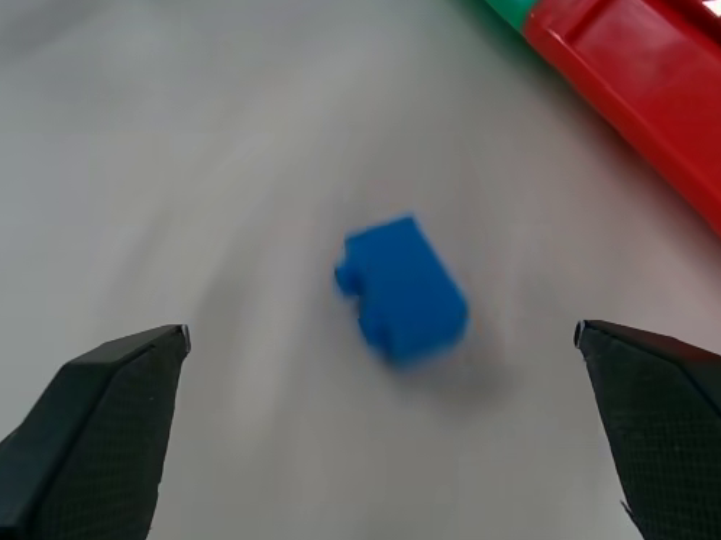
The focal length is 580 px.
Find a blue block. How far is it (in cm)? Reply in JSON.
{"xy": [413, 306], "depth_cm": 14.2}
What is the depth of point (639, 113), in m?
0.16
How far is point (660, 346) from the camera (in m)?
0.08
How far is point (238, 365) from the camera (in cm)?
15.2
